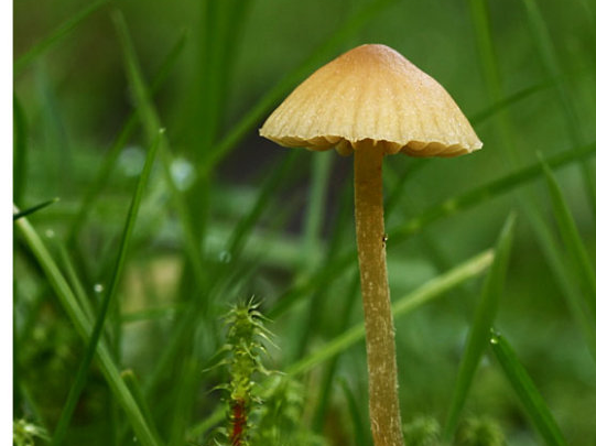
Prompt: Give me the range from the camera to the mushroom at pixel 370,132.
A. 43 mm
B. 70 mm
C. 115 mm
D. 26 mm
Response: C.

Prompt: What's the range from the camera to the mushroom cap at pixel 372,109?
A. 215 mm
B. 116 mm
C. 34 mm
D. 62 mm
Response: B.

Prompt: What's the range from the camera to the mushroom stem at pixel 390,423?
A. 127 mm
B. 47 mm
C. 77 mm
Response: A.

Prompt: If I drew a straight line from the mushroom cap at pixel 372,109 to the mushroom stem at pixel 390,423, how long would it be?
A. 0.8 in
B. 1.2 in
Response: B.

